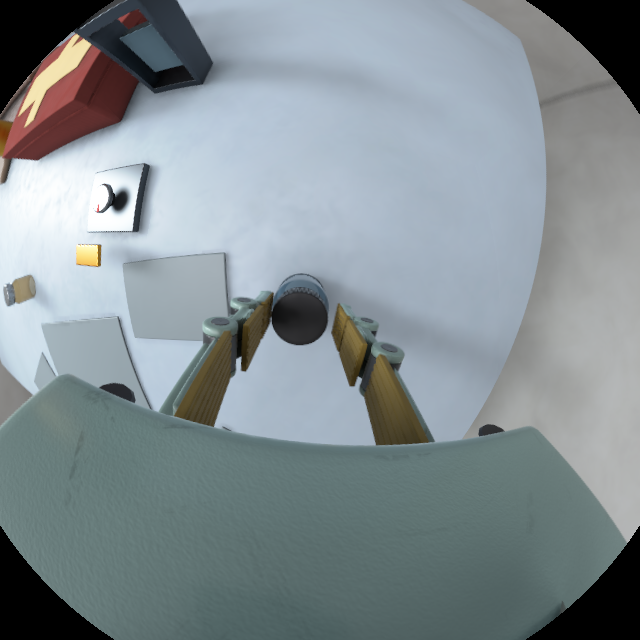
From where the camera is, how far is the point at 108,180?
0.190 metres

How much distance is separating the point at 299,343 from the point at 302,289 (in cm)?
4.9

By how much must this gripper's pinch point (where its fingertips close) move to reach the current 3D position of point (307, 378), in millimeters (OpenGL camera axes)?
(-4, -84, -127)

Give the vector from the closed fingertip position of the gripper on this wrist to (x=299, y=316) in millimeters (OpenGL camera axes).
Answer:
(-3, 4, -1)

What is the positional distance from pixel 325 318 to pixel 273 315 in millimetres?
46

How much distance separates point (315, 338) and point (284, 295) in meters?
0.048

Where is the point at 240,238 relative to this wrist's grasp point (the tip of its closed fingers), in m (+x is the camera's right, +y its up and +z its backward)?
(-0.083, 0.101, -0.058)

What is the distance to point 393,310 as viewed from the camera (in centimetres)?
30.0

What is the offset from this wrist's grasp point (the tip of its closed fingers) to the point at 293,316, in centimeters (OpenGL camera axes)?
(-0.9, 0.4, -0.1)

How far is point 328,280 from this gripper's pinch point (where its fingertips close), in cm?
10.0

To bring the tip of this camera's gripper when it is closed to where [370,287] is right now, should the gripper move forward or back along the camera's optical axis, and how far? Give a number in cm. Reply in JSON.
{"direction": "forward", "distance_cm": 8.9}

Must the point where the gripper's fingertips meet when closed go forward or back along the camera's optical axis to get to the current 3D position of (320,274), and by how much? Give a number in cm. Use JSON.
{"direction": "forward", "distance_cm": 7.9}

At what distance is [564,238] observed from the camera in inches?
26.70

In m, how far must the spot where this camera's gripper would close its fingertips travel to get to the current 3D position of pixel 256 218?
0.148

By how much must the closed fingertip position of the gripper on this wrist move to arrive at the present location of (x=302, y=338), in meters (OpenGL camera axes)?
(-0.001, -0.015, -0.008)

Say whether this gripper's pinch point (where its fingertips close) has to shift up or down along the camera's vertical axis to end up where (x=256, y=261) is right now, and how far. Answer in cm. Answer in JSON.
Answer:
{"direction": "up", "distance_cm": 7.3}

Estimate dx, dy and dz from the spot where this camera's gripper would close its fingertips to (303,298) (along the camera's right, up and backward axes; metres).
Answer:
(0.001, 0.020, 0.004)

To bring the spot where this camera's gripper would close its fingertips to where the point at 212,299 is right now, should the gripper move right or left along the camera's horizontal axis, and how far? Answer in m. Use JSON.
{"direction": "left", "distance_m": 0.125}

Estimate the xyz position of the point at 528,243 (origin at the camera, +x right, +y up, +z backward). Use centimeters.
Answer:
(37.6, 13.8, -27.5)

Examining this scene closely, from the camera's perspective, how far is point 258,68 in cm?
17.1
